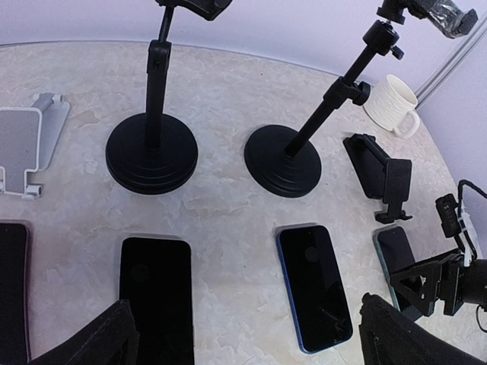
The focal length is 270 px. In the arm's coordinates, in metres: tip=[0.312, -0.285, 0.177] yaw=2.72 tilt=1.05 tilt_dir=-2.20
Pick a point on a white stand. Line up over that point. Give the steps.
White stand: at (31, 129)
Where the gripper would land: (190, 326)
Offset right in the picture: about -0.196 m
Offset up in the picture: about 0.160 m
Picture right, in the arm's axes = (cos(yaw), sin(yaw)) = (cos(2.72), sin(2.72)) = (-0.912, 0.409)
Picture up, in the arm's axes = (-sin(yaw), cos(yaw)) = (-0.409, -0.912)
Move = offset right * picture right + offset up * picture up = -0.196 * (-0.912, 0.409) + 0.160 * (-0.409, -0.912) = (0.113, -0.226) m
Goal = tip + move = (0.312, -0.285) + (0.113, -0.226) = (0.425, -0.511) m
Length of the move = sqrt(0.113^2 + (-0.226)^2) = 0.253 m
Lined up to begin with (within 0.02 m)? 0.253 >= 0.02, so no
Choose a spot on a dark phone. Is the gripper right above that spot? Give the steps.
Dark phone: at (310, 266)
Where the gripper would land: (190, 326)
Offset right in the picture: about 0.132 m
Offset up in the picture: about 0.066 m
Picture right, in the arm's axes = (cos(yaw), sin(yaw)) = (cos(2.72), sin(2.72)) = (-0.912, 0.409)
Picture up, in the arm's axes = (-sin(yaw), cos(yaw)) = (-0.409, -0.912)
Move = offset right * picture right + offset up * picture up = 0.132 * (-0.912, 0.409) + 0.066 * (-0.409, -0.912) = (-0.147, -0.006) m
Goal = tip + move = (0.312, -0.285) + (-0.147, -0.006) = (0.165, -0.291) m
Length of the move = sqrt((-0.147)^2 + (-0.006)^2) = 0.147 m
Lined up (within 0.02 m)? 0.147 >= 0.02, so no
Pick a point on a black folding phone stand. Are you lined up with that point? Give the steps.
Black folding phone stand: at (151, 147)
Where the gripper would land: (190, 326)
Offset right in the picture: about -0.061 m
Offset up in the picture: about 0.184 m
Picture right, in the arm's axes = (cos(yaw), sin(yaw)) = (cos(2.72), sin(2.72)) = (-0.912, 0.409)
Picture up, in the arm's axes = (-sin(yaw), cos(yaw)) = (-0.409, -0.912)
Move = offset right * picture right + offset up * picture up = -0.061 * (-0.912, 0.409) + 0.184 * (-0.409, -0.912) = (-0.020, -0.193) m
Goal = tip + move = (0.312, -0.285) + (-0.020, -0.193) = (0.292, -0.478) m
Length of the move = sqrt((-0.020)^2 + (-0.193)^2) = 0.194 m
Lined up (within 0.02 m)? 0.194 >= 0.02, so no
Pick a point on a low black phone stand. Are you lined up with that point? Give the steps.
Low black phone stand: at (388, 179)
Where the gripper would land: (190, 326)
Offset right in the picture: about 0.262 m
Offset up in the picture: about 0.182 m
Picture right, in the arm's axes = (cos(yaw), sin(yaw)) = (cos(2.72), sin(2.72)) = (-0.912, 0.409)
Picture up, in the arm's axes = (-sin(yaw), cos(yaw)) = (-0.409, -0.912)
Move = offset right * picture right + offset up * picture up = 0.262 * (-0.912, 0.409) + 0.182 * (-0.409, -0.912) = (-0.313, -0.059) m
Goal = tip + move = (0.312, -0.285) + (-0.313, -0.059) = (-0.001, -0.344) m
Length of the move = sqrt((-0.313)^2 + (-0.059)^2) = 0.319 m
Lined up (within 0.02 m)? 0.319 >= 0.02, so no
